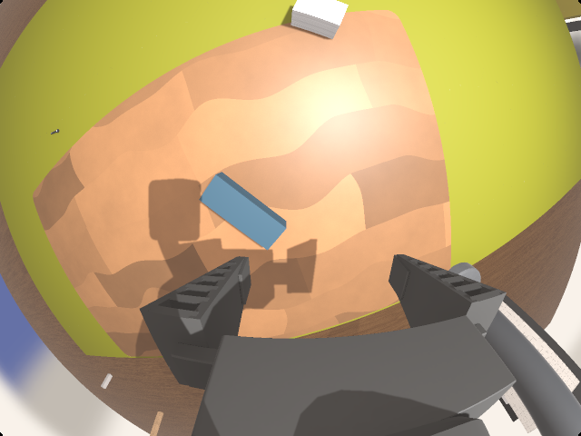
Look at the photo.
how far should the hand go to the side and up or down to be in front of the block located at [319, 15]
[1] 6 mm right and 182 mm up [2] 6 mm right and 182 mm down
[1] 6 mm right and 182 mm up
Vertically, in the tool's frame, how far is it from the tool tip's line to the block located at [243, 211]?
7 mm up
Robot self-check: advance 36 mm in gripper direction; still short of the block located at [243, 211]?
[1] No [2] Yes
[2] Yes
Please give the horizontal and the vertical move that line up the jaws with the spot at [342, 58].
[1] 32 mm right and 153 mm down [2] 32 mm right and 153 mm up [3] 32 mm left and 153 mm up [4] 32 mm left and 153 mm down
[2] 32 mm right and 153 mm up
